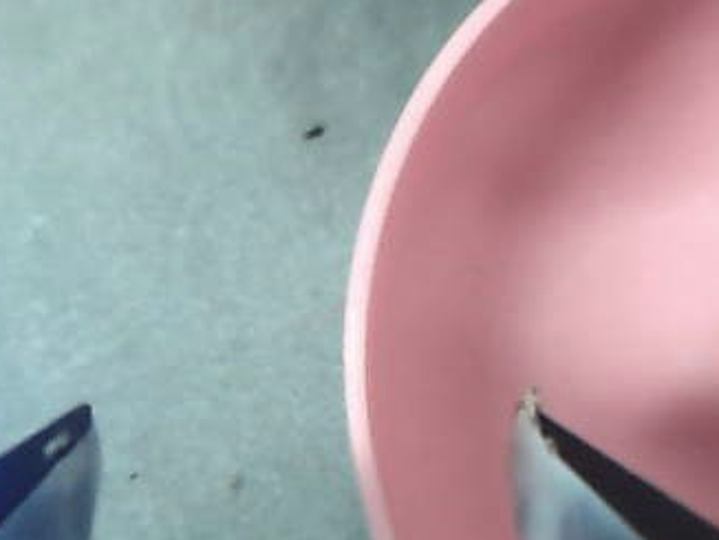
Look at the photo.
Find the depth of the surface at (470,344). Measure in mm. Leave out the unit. 193
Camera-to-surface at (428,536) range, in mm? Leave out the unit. 153
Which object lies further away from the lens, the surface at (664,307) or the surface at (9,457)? surface at (664,307)
